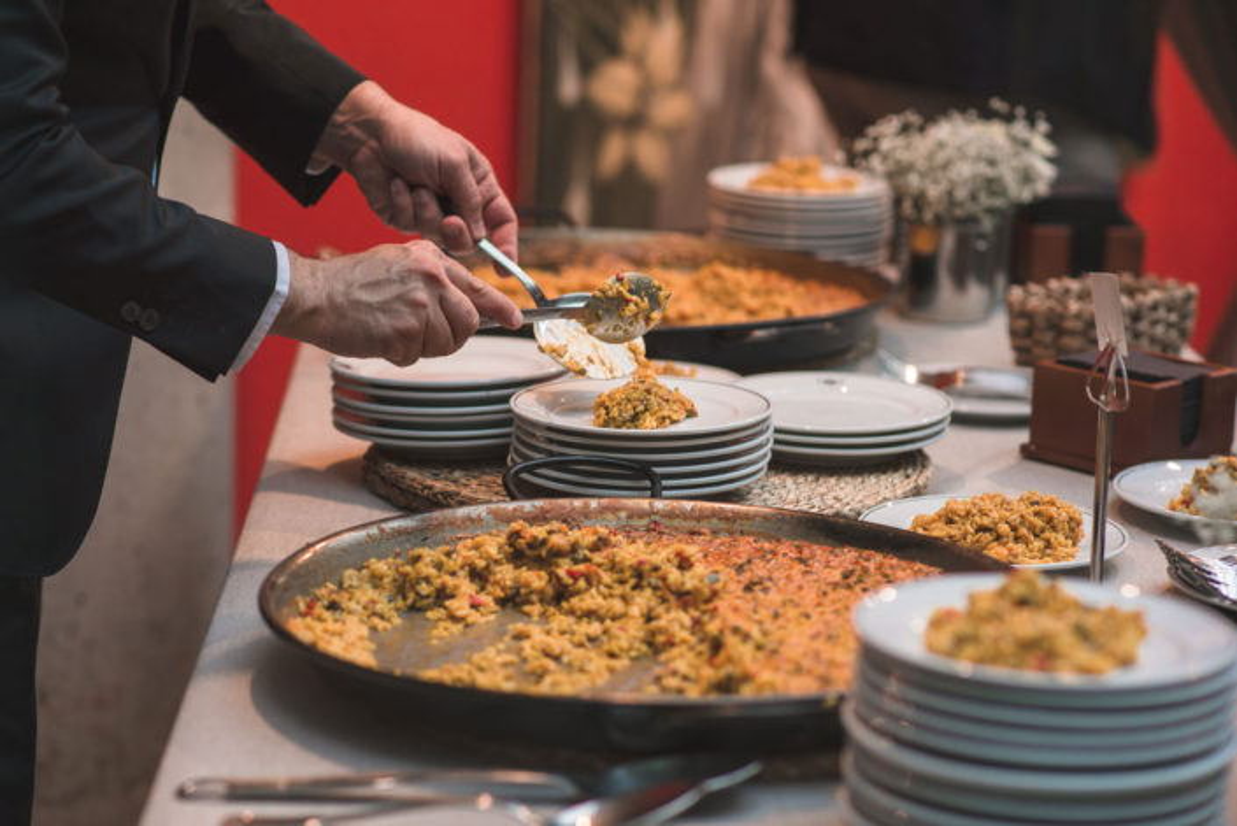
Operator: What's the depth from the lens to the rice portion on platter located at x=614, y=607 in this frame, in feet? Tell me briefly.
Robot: Roughly 4.4 feet.
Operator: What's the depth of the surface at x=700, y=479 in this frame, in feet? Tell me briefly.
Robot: Roughly 5.3 feet.
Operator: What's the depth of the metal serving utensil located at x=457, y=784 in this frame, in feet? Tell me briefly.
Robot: Roughly 3.7 feet.
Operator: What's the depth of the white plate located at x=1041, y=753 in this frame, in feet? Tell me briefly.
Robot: Roughly 3.4 feet.
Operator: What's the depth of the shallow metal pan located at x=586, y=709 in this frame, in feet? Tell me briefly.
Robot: Roughly 3.8 feet.
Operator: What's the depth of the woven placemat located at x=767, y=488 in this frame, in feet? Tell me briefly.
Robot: Roughly 5.6 feet.
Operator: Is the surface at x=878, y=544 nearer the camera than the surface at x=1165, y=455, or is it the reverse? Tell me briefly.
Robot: Going with the surface at x=878, y=544.
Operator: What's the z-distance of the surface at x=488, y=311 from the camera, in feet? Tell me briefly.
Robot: Approximately 5.1 feet.
